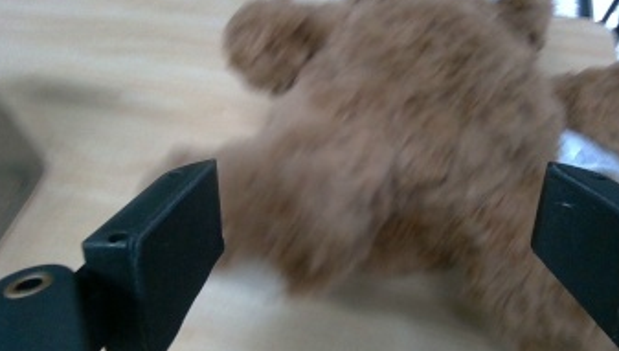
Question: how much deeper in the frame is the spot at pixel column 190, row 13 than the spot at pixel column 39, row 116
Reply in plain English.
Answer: The difference in camera distance, the spot at pixel column 190, row 13 minus the spot at pixel column 39, row 116, is 78 mm.

